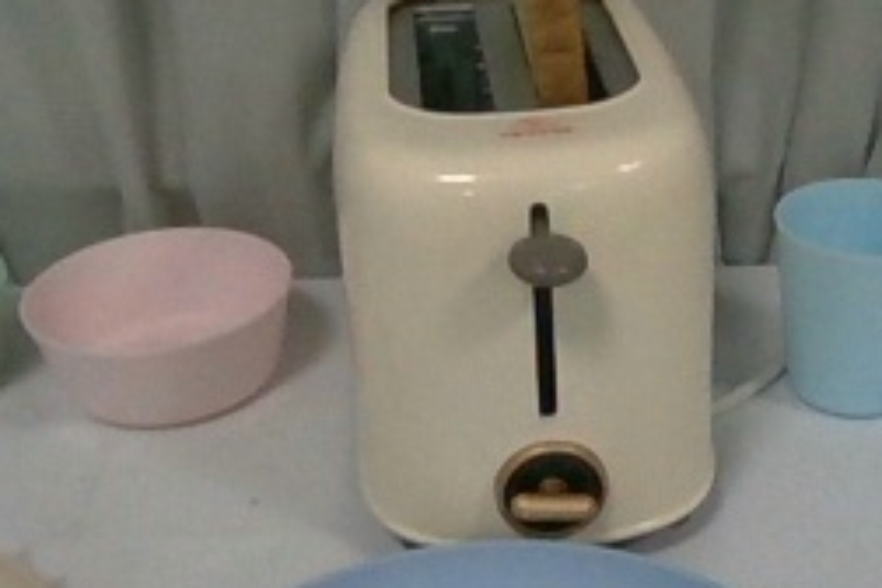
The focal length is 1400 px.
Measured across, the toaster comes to 125 millimetres.
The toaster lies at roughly 443 millimetres from the camera.
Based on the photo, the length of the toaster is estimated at 179 millimetres.
